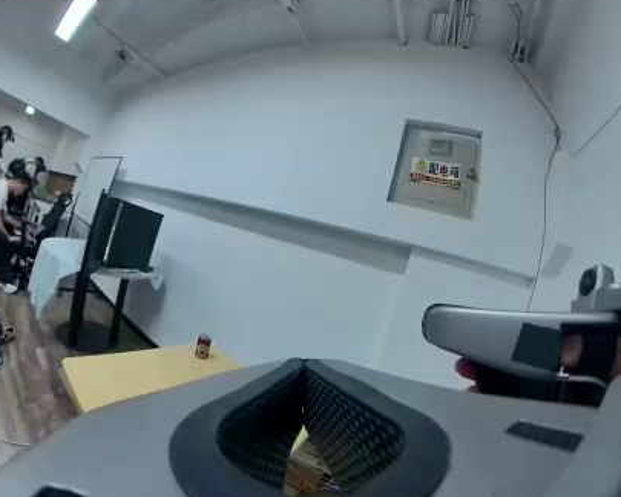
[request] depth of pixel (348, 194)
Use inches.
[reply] About 51.7in.
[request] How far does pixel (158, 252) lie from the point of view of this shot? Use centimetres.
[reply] About 197.7cm.
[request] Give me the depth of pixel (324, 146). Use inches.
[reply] About 56.4in.
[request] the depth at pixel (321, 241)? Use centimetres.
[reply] About 147.4cm.
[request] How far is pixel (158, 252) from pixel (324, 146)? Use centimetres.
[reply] About 178.8cm.
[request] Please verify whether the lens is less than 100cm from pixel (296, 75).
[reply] No.
